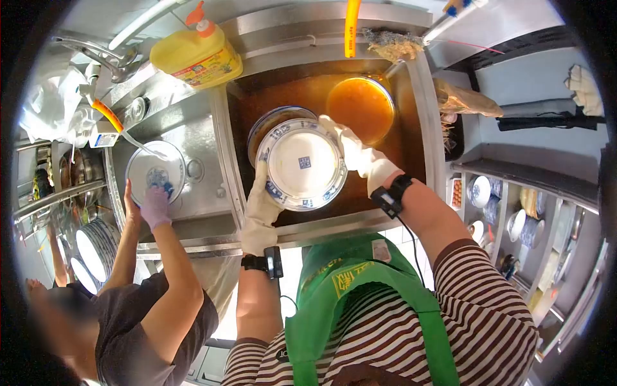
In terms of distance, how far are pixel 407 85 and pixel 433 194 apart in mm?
413

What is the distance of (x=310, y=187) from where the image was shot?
453 millimetres

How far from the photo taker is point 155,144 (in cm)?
53.4

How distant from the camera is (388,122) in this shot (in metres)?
0.605

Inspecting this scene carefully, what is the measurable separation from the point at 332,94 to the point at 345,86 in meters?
0.049

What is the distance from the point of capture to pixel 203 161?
71.6 centimetres

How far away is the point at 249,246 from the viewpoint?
421mm

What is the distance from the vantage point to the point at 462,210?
49.81 inches

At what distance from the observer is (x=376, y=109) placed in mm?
591

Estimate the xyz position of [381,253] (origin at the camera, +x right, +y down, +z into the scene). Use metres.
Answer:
(0.212, 0.186, 0.570)

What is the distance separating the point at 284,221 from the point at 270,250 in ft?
0.613

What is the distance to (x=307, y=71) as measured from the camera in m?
0.539

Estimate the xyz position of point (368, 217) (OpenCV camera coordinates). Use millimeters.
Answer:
(184, 78, 633)

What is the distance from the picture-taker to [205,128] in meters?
0.680

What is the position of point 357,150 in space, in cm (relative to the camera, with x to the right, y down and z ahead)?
(10.4, -10.1, 45.3)

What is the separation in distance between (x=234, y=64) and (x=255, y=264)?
455 mm

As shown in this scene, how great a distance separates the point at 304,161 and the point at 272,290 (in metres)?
0.287
